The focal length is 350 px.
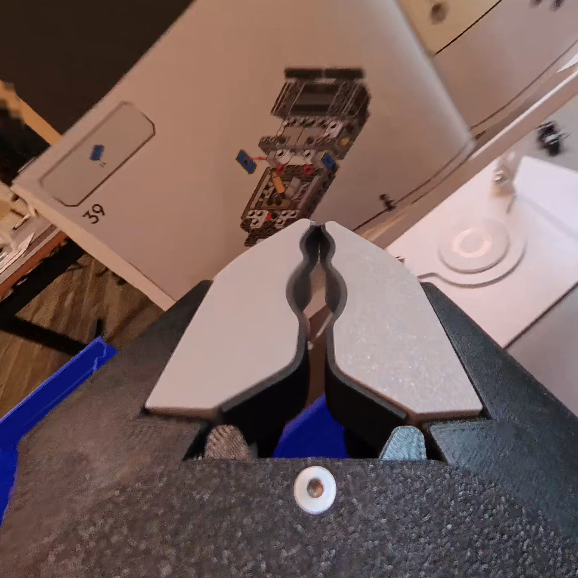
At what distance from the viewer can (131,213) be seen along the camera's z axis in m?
0.17

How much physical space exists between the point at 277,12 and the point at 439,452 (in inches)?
6.04

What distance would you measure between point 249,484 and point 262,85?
0.469 feet

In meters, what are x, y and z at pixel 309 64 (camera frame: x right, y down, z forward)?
(0.009, -0.095, 0.135)

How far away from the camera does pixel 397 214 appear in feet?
0.59

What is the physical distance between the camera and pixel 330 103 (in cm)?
14.5

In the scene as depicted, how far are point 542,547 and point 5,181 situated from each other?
9.969 feet

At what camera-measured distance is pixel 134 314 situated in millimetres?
2232

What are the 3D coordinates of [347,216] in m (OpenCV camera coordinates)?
(0.032, -0.040, 0.177)

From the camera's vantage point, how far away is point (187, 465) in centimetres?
5.6

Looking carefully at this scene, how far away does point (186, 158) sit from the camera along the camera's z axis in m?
0.16

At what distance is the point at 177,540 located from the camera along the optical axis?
0.162 feet

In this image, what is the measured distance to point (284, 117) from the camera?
147 mm

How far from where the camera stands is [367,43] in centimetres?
13.2

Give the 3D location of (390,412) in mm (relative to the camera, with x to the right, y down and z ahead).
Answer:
(19, 22, 65)

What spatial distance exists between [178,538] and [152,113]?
0.15 meters

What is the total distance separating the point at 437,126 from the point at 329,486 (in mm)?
161
